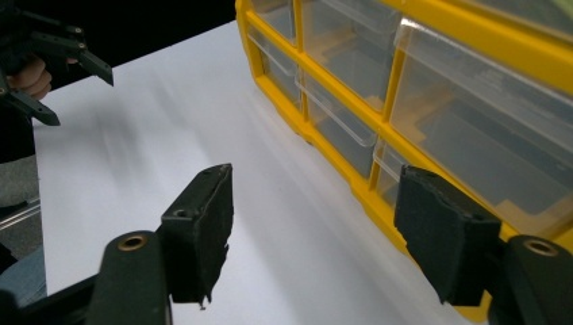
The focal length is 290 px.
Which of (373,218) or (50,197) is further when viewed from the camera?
(50,197)

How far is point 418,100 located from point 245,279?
0.710 feet

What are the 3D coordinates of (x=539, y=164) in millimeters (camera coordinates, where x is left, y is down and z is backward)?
(-118, 1, -136)

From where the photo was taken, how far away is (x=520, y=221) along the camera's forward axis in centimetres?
15.7

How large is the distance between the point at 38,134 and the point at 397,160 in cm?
52.1

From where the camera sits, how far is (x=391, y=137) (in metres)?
0.219

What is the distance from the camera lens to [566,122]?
113 millimetres

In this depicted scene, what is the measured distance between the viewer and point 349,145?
30.0 centimetres

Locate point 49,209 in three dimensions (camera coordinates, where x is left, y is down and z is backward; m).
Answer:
(0.291, 0.058, -0.359)

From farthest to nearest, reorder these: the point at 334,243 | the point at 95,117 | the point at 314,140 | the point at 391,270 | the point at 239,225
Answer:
the point at 95,117 → the point at 314,140 → the point at 239,225 → the point at 334,243 → the point at 391,270

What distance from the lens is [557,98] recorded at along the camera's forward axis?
11.2 cm

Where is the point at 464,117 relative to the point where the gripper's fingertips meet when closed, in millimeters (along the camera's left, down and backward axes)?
(-89, -31, -48)

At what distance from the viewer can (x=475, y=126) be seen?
0.158 meters

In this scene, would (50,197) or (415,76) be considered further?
(50,197)

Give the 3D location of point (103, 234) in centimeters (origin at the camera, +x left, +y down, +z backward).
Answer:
(20.6, 8.2, -33.0)

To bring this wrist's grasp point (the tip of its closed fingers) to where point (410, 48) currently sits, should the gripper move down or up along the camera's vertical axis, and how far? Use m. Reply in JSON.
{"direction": "up", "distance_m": 0.070}

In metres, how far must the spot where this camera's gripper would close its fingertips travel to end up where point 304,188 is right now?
0.227

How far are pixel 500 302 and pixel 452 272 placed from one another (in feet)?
0.035

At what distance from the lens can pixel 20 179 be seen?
1260 mm

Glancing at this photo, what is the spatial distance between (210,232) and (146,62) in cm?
57.1

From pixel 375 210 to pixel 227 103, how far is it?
27.9cm

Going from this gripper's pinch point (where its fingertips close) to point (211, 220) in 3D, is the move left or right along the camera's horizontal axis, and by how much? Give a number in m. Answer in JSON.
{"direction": "left", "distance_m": 0.028}

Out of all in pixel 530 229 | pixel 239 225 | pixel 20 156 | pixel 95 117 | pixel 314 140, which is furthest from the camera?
pixel 20 156

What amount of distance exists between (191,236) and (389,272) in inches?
9.77

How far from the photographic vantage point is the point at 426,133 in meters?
0.191

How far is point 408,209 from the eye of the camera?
93 mm

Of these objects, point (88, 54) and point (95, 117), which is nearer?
point (88, 54)
